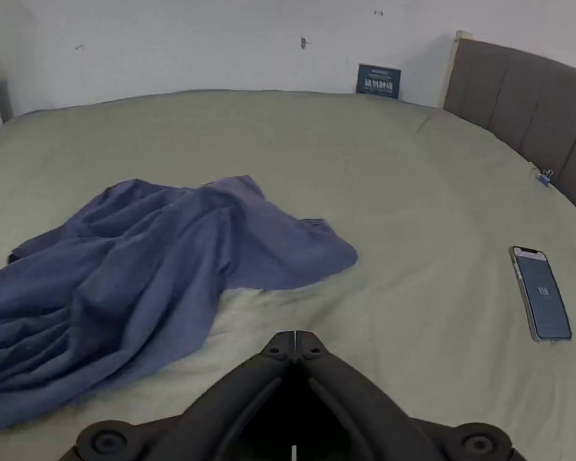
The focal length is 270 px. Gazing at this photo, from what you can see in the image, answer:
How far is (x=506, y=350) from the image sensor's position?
18.3 cm

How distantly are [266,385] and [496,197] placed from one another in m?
0.450

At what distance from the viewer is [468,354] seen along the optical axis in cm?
18.7

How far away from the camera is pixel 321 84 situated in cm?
90.2

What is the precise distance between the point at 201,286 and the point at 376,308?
0.501 ft

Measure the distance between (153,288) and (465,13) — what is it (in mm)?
1296

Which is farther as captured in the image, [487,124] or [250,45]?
[250,45]

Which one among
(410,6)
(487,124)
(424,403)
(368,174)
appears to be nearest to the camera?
(424,403)

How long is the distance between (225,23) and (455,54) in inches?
31.42

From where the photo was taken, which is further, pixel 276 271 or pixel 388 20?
pixel 388 20

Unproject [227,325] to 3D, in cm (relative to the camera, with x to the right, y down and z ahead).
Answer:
(-5.0, 7.8, 20.9)

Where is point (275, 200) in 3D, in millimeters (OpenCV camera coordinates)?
(-16, -38, 340)

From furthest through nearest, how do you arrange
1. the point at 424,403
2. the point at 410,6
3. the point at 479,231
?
the point at 410,6 > the point at 479,231 > the point at 424,403

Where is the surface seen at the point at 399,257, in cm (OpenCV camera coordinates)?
(11.9, 3.0, 27.2)

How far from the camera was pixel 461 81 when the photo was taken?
642mm

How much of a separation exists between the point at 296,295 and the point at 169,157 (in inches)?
13.35

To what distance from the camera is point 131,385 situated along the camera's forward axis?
0.539ft

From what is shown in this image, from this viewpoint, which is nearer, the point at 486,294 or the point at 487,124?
the point at 486,294

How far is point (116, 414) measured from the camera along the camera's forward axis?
0.145 m

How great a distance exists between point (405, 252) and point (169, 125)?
57.3 cm

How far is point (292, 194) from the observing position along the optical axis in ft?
1.149

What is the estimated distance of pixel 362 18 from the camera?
0.735m

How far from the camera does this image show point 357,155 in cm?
44.3
